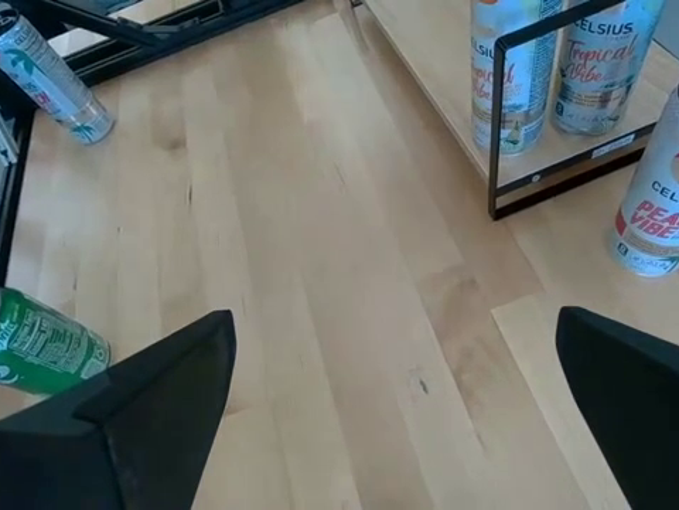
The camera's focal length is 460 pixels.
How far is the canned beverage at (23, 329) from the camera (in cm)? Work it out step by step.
Physical size ≈ 6.5 cm
Endpoints: (7, 384), (33, 299)
Size in the image = √((33 − 7)² + (384 − 299)²) = 89 px
Depth = focal length × physical size ÷ size in the image = 460 × 6.5 ÷ 89 = 33.6 cm
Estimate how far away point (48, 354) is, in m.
0.356
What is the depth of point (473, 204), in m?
0.421
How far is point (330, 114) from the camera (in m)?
0.527
